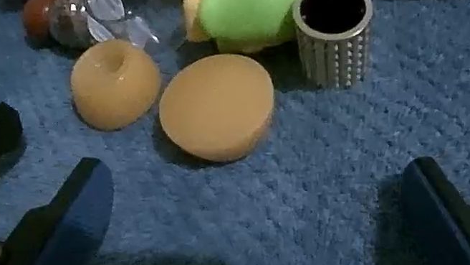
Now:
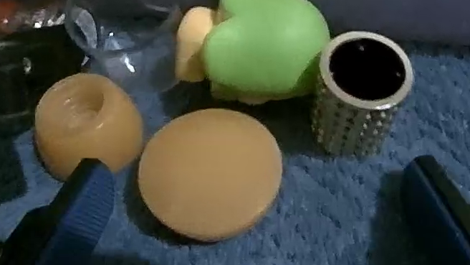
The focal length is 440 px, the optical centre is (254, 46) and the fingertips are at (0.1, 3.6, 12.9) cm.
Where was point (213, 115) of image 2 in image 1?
[217, 61]
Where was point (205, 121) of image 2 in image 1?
[211, 66]
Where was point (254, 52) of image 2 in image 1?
[241, 9]
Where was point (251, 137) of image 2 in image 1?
[247, 74]
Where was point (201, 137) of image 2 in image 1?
[208, 79]
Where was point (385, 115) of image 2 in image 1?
[359, 47]
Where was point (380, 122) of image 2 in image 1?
[360, 55]
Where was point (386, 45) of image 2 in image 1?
out of view
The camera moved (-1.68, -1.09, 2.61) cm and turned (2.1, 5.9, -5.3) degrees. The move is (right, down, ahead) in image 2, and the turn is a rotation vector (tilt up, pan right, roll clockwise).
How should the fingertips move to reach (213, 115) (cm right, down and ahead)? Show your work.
Same point in image 1: (217, 61)
Lens distortion: small
Without the rotation = (217, 61) rotated by (-2.1, -5.9, 5.3) degrees = (169, 72)
Parallax in x = 169 - 213 = -44 px
Pixels from centre = 169 - 254 = -85 px
Depth = (focal length * move right - pixels from centre * move ahead) / parallax = (440 * (-1.68) - (-85) * 2.61) / (-44) = (-739.2 - (-221.85)) / (-44) = -517.35 / (-44) = 11.8 cm
Right of the camera = (x - centre x) * depth / focal length = (213 - 254) * 11.8 / 440 = -1.1 cm
Down from the camera = (y - centre y) * depth / focal length = (115 - 46) * 11.8 / 440 = 1.9 cm
Offset = (right, down, depth) - fingertips = (-1.1, 1.9, 11.8) - (0.1, 3.6, 12.9) = (-1.2, -1.7, -1.1) cm
Would the fingertips close on that exact spot? no
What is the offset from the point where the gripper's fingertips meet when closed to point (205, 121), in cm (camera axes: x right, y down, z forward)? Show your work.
Same point in image 1: (211, 66)
Lens distortion: small
Without the rotation = (211, 66) rotated by (-2.1, -5.9, 5.3) degrees = (162, 76)
Parallax in y = 76 - 121 = -45 px
Pixels from centre = 76 - 46 = 30 px
Depth = (focal length * move down - pixels from centre * move ahead) / parallax = (440 * (-1.09) - 30 * 2.61) / (-45) = (-479.6 - 78.3) / (-45) = -557.9 / (-45) = 12.4 cm
Right of the camera = (x - centre x) * depth / focal length = (205 - 254) * 12.4 / 440 = -1.4 cm
Down from the camera = (y - centre y) * depth / focal length = (121 - 46) * 12.4 / 440 = 2.1 cm
Offset = (right, down, depth) - fingertips = (-1.4, 2.1, 12.4) - (0.1, 3.6, 12.9) = (-1.5, -1.5, -0.5) cm
Would the fingertips close on that exact spot? maybe
